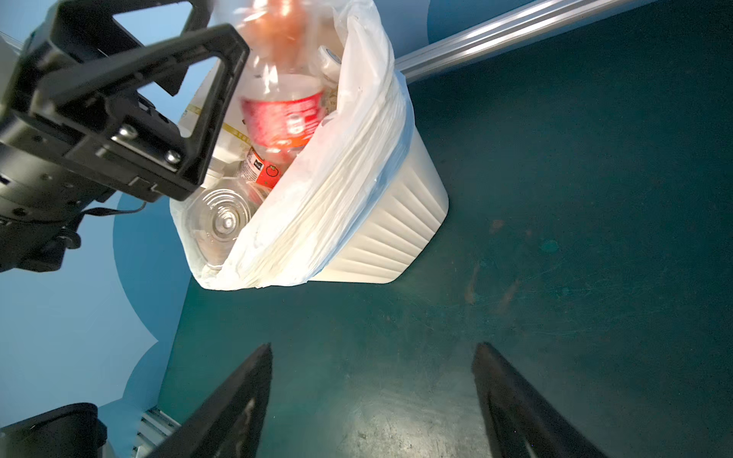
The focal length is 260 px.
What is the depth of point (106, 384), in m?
0.650
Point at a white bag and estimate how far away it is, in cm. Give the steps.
Location: (329, 189)
Endpoints: (203, 286), (393, 63)
Size in pixels = sqrt((393 - 203)^2 + (286 - 63)^2) = 293 px
Real size ≈ 20.9 cm
Depth = focal length * real size / size in pixels = 260 * 20.9 / 293 = 18.5 cm
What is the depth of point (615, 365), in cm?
28.2
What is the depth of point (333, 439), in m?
0.410
